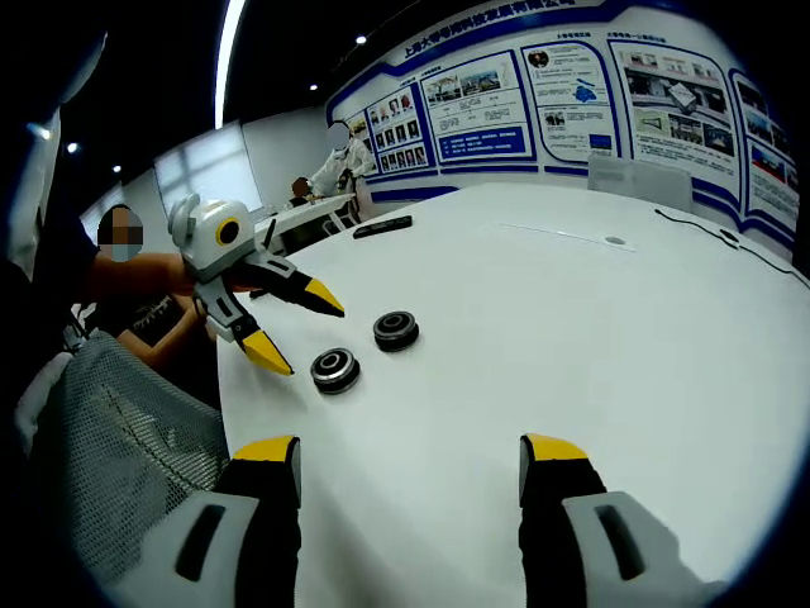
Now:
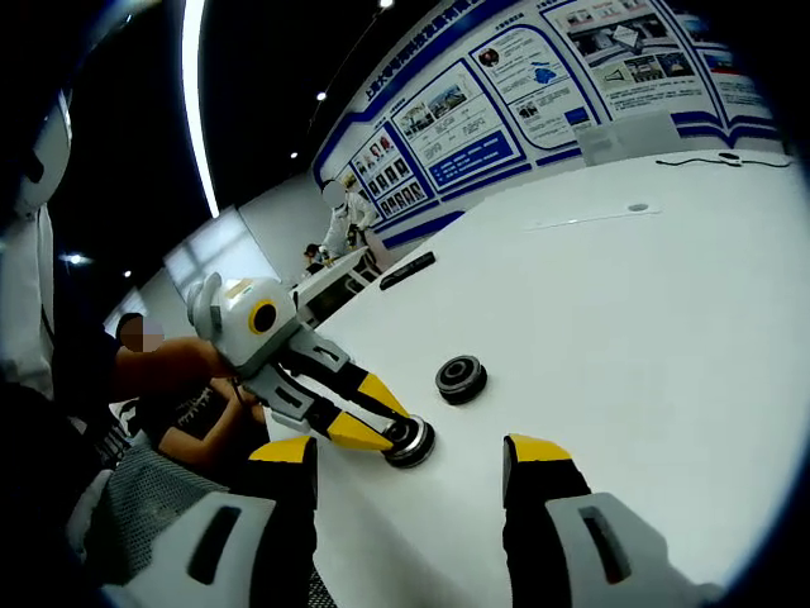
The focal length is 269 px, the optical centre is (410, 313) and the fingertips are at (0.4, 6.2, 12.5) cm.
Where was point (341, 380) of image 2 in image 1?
[289, 285]
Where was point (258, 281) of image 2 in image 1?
[231, 203]
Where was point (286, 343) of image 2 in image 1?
[242, 259]
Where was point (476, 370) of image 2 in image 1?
[410, 326]
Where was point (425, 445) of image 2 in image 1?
[348, 377]
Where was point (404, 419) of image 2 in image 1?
[337, 350]
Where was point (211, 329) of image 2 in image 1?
[184, 238]
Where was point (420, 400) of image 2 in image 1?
[354, 338]
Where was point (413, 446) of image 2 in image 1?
[337, 375]
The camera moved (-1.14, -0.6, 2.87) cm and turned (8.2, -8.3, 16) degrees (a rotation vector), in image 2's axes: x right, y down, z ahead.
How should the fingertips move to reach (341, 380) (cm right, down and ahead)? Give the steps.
In image 1: (289, 285)
Lens distortion: too large to triangulate
Depth ≈ 20.6 cm
Right of the camera ≈ -5.6 cm
Down from the camera ≈ 5.3 cm
From the fingertips = (right, down, depth) - fingertips = (-5.6, 5.3, 20.6) - (0.4, 6.2, 12.5) = (-6.0, -0.9, 8.1) cm
Would the fingertips close on that exact spot? no
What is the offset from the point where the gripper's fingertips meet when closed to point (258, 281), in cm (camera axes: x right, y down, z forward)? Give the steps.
In image 1: (231, 203)
Lens distortion: too large to triangulate
Depth ≈ 18.0 cm
Right of the camera ≈ -11.5 cm
Down from the camera ≈ -2.4 cm
From the fingertips = (right, down, depth) - fingertips = (-11.5, -2.4, 18.0) - (0.4, 6.2, 12.5) = (-11.9, -8.6, 5.5) cm
Would the fingertips close on that exact spot? no
